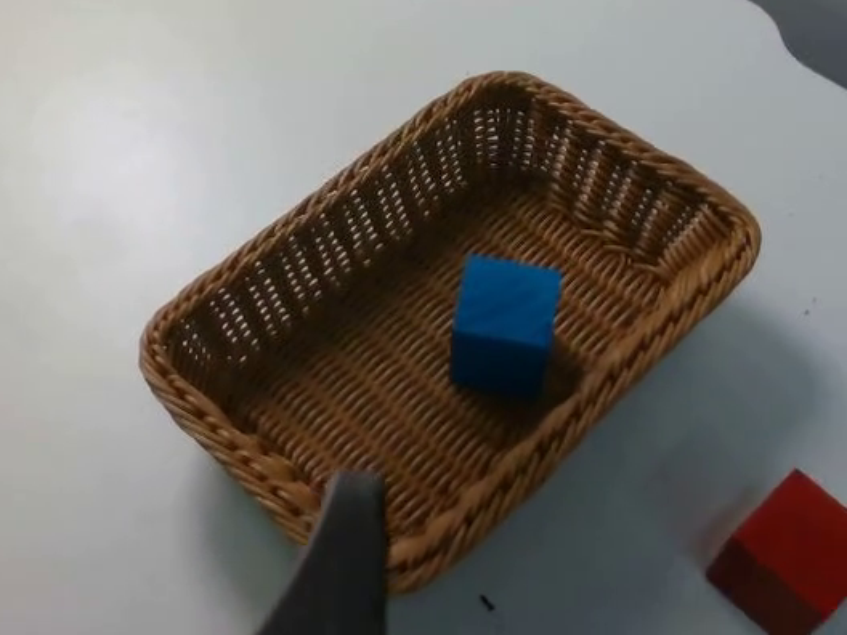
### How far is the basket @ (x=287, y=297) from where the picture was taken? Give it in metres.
It's 0.552 m away.

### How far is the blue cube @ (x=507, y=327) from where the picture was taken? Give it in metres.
It's 0.491 m away.

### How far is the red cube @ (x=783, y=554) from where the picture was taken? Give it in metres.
It's 0.430 m away.

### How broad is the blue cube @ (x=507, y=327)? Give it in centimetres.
5.0 cm, roughly.

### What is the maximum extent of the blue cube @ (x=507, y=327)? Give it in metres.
0.074 m or so.

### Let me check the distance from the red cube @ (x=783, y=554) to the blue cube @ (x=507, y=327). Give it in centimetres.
Close to 15.7 cm.

